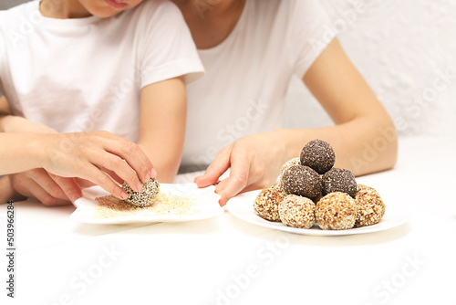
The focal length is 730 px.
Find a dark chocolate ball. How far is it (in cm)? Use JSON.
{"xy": [302, 182], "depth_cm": 80.3}
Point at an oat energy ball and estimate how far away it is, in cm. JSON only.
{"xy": [368, 206], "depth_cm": 79.0}
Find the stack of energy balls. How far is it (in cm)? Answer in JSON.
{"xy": [318, 194], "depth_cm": 81.7}
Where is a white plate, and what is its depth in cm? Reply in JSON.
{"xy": [250, 215], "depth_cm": 82.6}
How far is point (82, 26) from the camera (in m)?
1.150
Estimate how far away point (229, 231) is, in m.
0.833
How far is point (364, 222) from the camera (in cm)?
79.1
